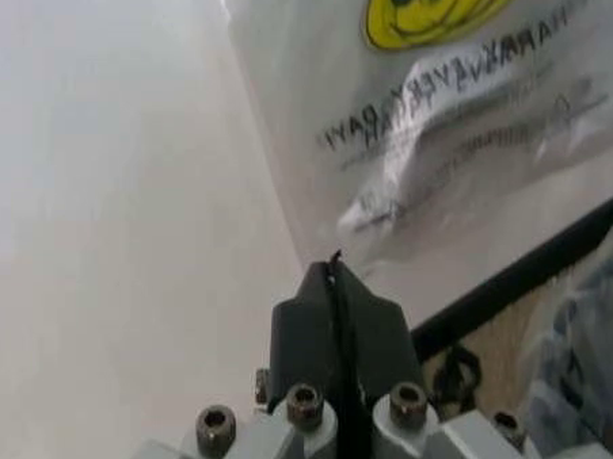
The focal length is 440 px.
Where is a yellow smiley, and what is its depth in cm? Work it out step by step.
Position in the image: (426, 2)
Opposite edges: (369, 5), (505, 5)
Size in pixels = 505 - 369 = 136 px
Actual size: about 11.0 cm
Depth = focal length * actual size / size in pixels = 440 * 11.0 / 136 = 35.6 cm
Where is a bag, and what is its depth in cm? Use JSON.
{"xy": [418, 85], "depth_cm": 39.4}
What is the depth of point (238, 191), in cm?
44.6
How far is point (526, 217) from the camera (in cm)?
55.7
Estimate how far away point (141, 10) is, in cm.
35.8
